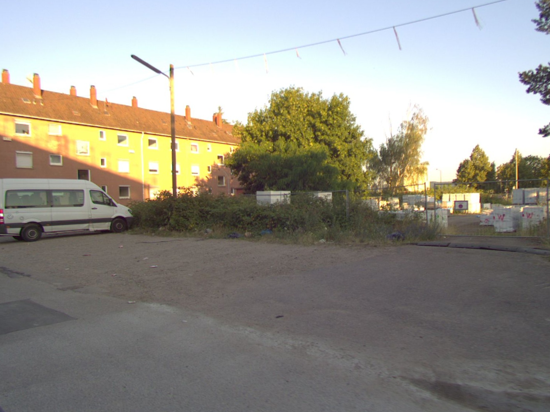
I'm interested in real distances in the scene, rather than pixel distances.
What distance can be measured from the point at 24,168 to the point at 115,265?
32784mm

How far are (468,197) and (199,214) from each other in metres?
34.3

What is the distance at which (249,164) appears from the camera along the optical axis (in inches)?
996

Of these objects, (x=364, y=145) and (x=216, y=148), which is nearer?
(x=364, y=145)

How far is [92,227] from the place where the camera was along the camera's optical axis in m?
19.2

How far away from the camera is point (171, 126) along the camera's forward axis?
162 feet

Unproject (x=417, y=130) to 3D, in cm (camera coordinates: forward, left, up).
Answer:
(4709, -1759, 905)

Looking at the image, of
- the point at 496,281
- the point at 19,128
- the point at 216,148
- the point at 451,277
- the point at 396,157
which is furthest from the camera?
the point at 216,148

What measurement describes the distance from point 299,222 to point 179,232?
5556 millimetres

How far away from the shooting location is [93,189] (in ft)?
63.7

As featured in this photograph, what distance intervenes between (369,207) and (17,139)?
3383cm

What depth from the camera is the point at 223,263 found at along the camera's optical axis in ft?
30.6

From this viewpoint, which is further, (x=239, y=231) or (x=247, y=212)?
(x=247, y=212)

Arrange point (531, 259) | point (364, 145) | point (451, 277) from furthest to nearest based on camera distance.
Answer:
point (364, 145)
point (531, 259)
point (451, 277)

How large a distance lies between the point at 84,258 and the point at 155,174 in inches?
1429

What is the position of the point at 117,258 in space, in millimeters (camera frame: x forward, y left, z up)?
(10720, 4281, -1398)

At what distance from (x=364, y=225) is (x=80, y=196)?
13.6 metres

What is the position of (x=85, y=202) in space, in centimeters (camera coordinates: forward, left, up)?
(1918, 916, 14)

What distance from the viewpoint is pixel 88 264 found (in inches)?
384

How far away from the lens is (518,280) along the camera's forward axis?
646cm

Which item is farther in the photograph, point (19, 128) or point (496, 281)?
point (19, 128)

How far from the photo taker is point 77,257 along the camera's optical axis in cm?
1111

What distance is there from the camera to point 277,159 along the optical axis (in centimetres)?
2411
